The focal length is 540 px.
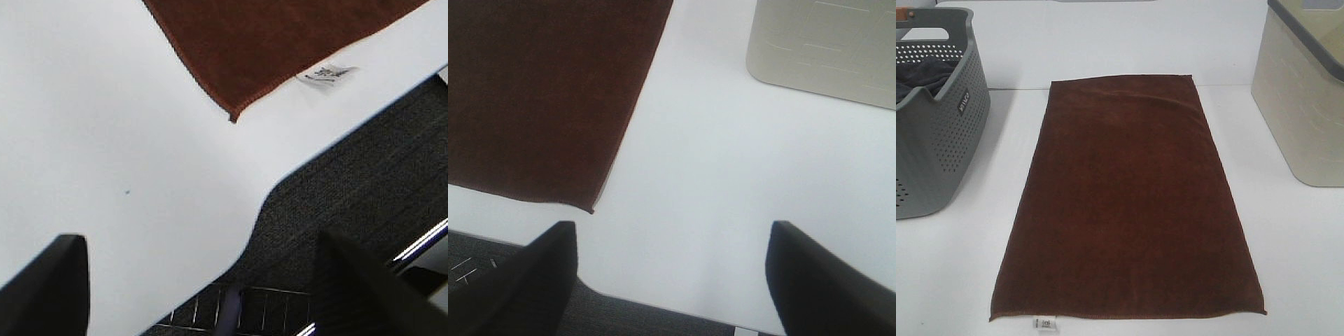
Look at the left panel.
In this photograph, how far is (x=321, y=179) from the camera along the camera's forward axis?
1.175 meters

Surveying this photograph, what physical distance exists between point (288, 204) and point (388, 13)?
80.7 cm

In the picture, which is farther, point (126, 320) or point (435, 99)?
point (435, 99)

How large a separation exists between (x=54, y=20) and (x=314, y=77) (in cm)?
17.6

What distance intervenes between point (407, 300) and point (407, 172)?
1.162 metres

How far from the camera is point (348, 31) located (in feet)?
1.192

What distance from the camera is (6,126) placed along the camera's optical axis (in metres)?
0.332

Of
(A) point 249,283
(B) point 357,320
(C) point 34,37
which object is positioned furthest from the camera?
(A) point 249,283

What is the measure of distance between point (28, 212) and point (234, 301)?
0.755 metres

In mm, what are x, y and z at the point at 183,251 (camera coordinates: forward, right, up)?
(323, -24, -49)

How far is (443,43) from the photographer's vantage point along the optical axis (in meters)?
0.368

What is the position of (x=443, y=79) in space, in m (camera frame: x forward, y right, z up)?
(1.224, 0.484, 0.196)

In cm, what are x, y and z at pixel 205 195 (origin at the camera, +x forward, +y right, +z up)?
(33.2, -1.1, -1.7)

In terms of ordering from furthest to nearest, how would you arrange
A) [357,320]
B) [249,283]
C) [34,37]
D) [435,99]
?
[435,99], [249,283], [34,37], [357,320]

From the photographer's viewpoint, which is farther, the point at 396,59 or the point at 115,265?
the point at 396,59

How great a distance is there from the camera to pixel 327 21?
0.364 metres

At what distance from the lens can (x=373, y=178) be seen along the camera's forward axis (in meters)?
1.187

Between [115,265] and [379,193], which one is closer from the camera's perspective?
[115,265]

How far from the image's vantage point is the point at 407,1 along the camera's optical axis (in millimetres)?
373

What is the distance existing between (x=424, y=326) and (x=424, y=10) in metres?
0.336

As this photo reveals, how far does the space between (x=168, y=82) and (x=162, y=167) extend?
0.057 m

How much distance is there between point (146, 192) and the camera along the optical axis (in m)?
0.329

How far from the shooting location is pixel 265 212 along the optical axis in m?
1.147
